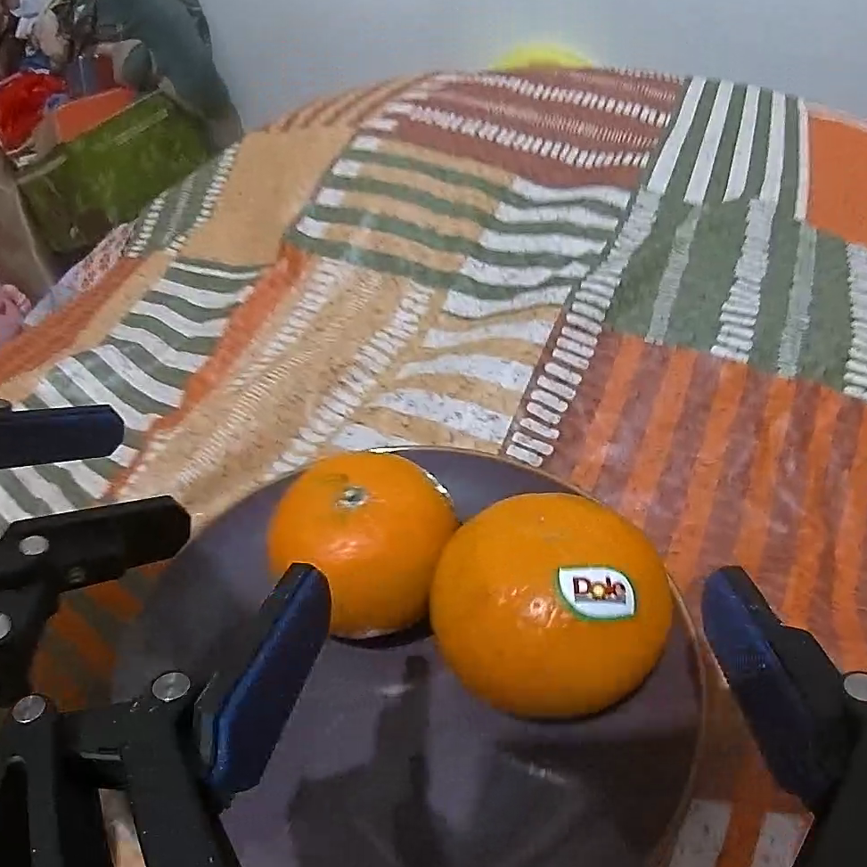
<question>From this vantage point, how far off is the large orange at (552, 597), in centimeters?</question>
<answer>13.1cm</answer>
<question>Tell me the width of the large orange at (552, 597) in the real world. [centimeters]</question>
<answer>6.8cm</answer>
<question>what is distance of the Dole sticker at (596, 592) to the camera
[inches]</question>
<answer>5.1in</answer>
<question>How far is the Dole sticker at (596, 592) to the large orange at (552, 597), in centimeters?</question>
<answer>1.1cm</answer>
